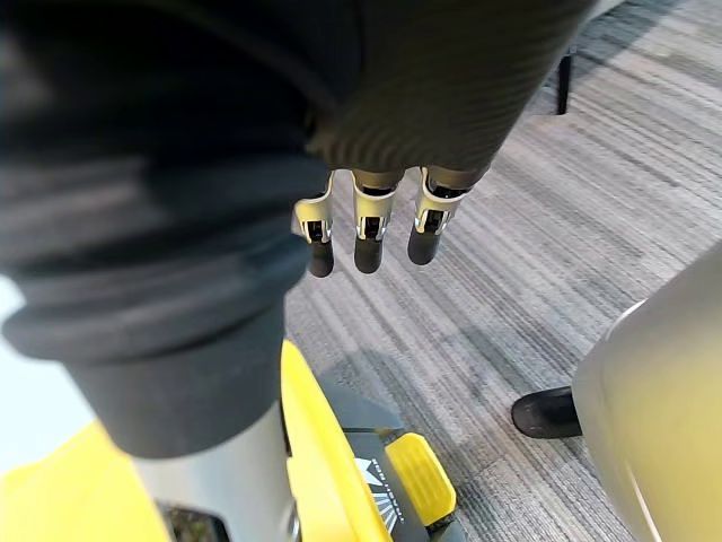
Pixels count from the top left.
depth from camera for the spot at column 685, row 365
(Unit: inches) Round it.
5 inches

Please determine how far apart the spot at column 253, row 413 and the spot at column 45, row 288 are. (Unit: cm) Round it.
4 centimeters

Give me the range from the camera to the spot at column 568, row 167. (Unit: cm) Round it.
64 centimeters

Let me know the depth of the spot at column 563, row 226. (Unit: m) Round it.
0.61 meters

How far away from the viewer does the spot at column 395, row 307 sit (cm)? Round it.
67 centimeters

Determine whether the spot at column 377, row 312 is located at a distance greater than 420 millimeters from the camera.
Yep

